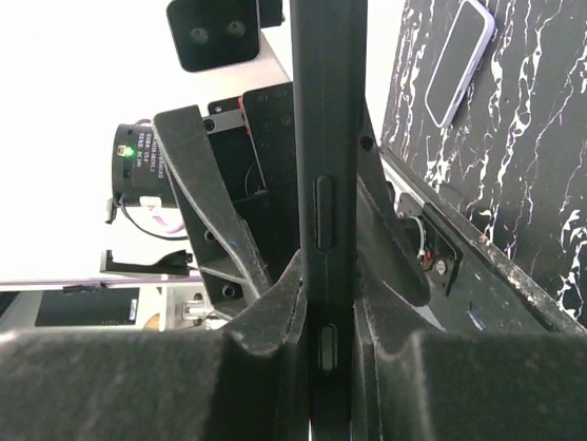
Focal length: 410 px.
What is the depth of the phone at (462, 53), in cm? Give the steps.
Actual size ≈ 15.8 cm
Endpoints: (434, 122), (482, 5)
Size in the image = √((482 − 434)² + (122 − 5)²) = 126 px
Distance from the camera = focal length × actual size / size in the image = 410 × 15.8 / 126 = 51.4 cm
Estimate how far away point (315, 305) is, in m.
0.093
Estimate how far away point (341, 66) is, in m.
0.071
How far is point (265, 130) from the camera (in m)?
0.207
